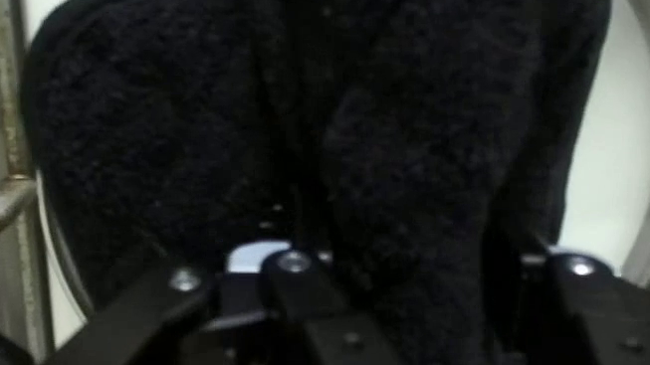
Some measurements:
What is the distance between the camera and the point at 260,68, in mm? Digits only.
159
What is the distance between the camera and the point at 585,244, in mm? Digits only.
215
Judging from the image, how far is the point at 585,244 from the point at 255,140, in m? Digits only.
0.105
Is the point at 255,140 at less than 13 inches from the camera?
yes
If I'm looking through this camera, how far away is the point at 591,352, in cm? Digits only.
10.0
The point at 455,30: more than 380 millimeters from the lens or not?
no
